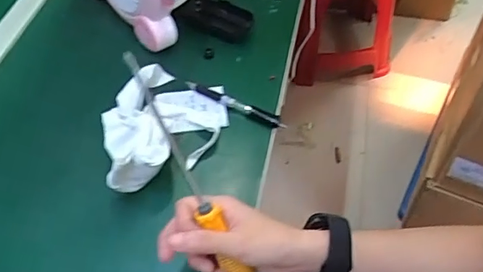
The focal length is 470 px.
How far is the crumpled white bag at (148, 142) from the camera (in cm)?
55.8
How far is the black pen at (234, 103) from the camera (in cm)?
59.0
